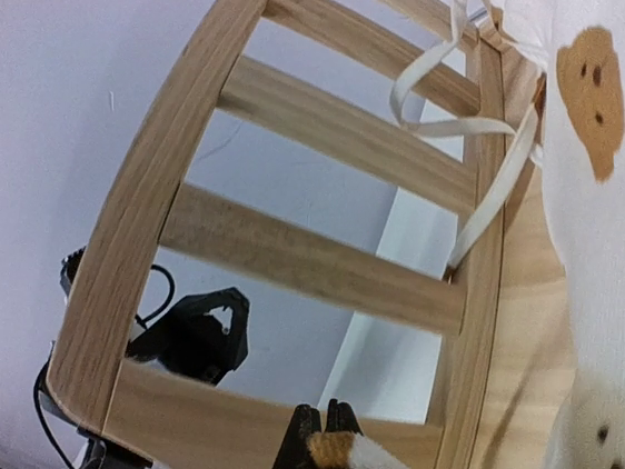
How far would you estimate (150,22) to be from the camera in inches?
19.33

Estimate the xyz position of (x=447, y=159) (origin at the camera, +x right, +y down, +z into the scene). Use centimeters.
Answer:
(7.5, -4.2, 20.1)

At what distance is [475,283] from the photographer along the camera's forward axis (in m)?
0.189

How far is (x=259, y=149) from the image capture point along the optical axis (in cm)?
55.0

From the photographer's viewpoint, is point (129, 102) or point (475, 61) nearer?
point (475, 61)

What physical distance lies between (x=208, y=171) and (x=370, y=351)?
33.8cm

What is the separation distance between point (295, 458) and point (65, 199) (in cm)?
55.3

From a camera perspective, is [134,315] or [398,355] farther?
[398,355]

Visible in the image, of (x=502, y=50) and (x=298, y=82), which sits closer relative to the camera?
(x=298, y=82)

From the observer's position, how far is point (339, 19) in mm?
199

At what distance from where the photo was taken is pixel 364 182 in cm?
59.4

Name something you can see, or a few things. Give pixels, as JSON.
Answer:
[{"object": "cream tie", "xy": [446, 127]}]

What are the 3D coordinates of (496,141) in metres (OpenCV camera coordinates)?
(0.119, -0.060, 0.223)

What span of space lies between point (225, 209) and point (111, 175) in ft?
1.430

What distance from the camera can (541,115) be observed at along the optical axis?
198 millimetres

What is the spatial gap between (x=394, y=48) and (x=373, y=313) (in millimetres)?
156

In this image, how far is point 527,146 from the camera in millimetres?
192

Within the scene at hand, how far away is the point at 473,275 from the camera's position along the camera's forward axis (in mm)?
190
